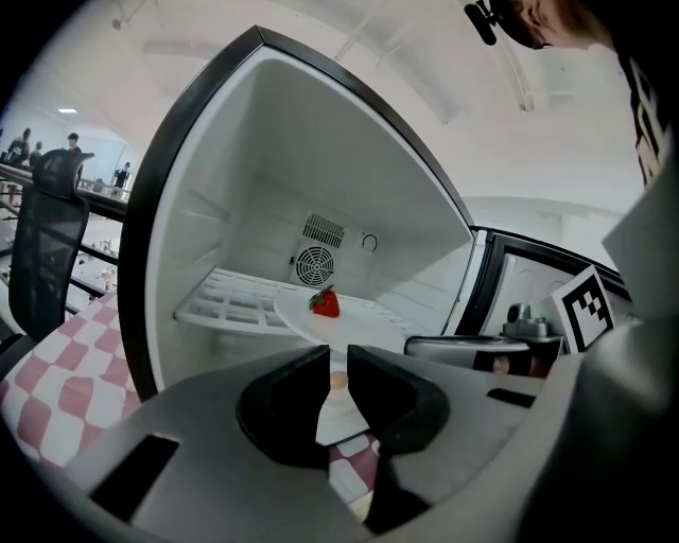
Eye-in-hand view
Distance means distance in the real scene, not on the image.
* **d(point (415, 143), point (378, 143)):** 36 mm
* **farther target (point (338, 219), point (415, 143)):** point (338, 219)
* **distance point (338, 219) to point (260, 305):** 237 mm
* **point (471, 241) depth:** 241 mm
